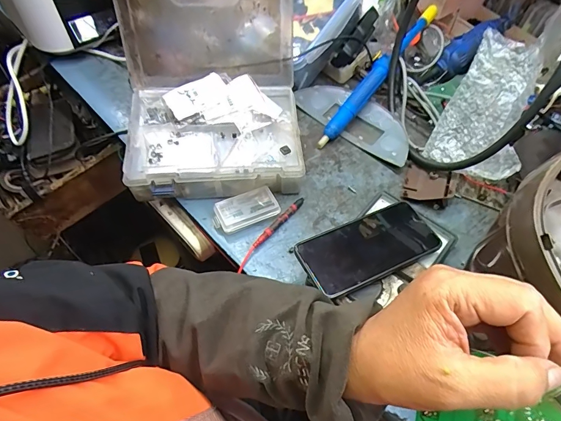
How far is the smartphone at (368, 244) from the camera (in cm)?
42.2
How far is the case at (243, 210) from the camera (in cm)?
49.2
